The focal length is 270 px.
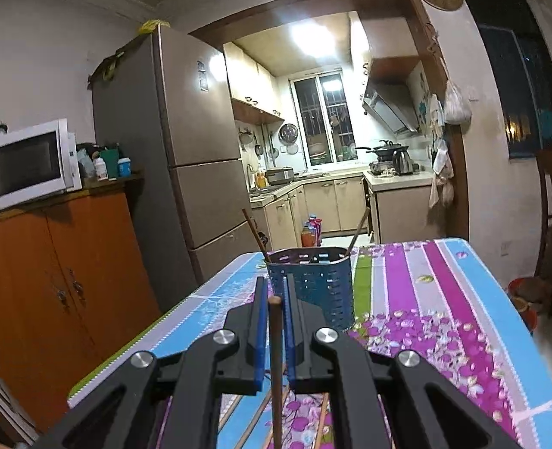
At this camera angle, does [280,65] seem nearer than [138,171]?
No

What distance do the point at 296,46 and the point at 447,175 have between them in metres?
2.21

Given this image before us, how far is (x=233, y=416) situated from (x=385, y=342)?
26.4 cm

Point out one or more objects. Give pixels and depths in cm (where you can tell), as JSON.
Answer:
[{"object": "counter", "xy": [400, 182], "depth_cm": 163.7}, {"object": "holder", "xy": [310, 287], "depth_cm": 43.1}, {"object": "dark brown chopstick", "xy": [275, 388]}]

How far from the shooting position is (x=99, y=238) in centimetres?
87.8

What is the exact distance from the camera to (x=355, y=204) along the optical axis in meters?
3.16

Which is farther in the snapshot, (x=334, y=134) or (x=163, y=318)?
(x=334, y=134)

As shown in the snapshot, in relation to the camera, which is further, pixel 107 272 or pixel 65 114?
pixel 65 114

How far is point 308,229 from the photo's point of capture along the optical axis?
3017 mm

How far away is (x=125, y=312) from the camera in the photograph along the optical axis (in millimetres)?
944

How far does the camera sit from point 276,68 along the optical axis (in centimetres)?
309.4

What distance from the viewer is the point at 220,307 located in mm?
614

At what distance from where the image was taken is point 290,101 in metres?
3.52

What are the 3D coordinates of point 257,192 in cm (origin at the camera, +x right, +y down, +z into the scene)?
(-19.1, -33.3, 271.6)

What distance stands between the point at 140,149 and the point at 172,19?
130.5 cm

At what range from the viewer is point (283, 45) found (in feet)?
7.87

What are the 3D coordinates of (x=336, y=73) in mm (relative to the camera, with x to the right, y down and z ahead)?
(860, -2146, 3262)

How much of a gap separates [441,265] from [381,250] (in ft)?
0.68
